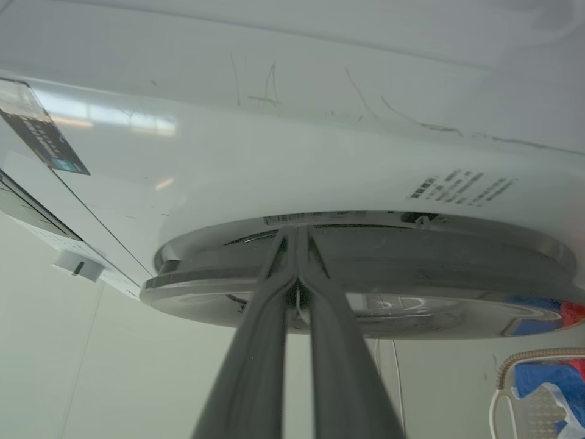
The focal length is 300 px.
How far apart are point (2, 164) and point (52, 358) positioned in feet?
3.453

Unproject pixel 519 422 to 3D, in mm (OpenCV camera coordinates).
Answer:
(384, 345, 490)

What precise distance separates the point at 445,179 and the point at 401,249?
0.160 feet

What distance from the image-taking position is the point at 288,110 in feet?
0.419

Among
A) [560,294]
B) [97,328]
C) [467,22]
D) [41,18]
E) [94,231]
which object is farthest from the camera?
[97,328]

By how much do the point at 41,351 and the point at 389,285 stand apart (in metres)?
1.185

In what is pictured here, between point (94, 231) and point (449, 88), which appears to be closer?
point (449, 88)

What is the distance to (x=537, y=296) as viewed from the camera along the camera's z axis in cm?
18.5

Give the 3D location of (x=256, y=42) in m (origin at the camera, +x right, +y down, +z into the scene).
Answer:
(-0.017, -0.083, 0.139)

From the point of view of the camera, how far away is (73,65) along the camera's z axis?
0.121 m

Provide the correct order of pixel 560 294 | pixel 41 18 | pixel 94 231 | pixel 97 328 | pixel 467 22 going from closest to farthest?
pixel 41 18 < pixel 467 22 < pixel 560 294 < pixel 94 231 < pixel 97 328

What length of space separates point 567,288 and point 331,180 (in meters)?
0.180

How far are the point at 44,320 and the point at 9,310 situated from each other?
11.8 centimetres

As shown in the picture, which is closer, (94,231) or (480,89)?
(480,89)

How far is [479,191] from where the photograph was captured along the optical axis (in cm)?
17.2

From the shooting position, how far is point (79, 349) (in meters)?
0.934

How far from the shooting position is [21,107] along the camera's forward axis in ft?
0.418

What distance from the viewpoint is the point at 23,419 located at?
0.831m

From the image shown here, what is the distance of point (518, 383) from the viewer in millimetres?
499

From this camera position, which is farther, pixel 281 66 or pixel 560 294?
pixel 560 294

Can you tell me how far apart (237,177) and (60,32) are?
100 mm

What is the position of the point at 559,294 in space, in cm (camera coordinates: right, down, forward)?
(17.4, 4.9, 19.0)

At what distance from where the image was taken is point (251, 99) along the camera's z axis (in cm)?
12.7
